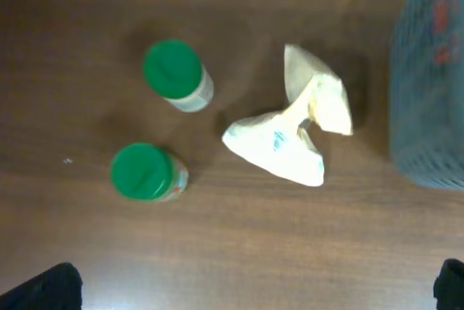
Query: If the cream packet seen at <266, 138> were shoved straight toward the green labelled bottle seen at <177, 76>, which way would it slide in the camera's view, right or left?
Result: Left
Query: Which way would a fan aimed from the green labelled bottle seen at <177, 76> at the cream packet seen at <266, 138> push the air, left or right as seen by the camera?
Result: Right
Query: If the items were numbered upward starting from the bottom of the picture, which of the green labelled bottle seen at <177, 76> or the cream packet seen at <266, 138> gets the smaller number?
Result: The cream packet
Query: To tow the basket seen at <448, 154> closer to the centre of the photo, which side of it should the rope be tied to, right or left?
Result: Left
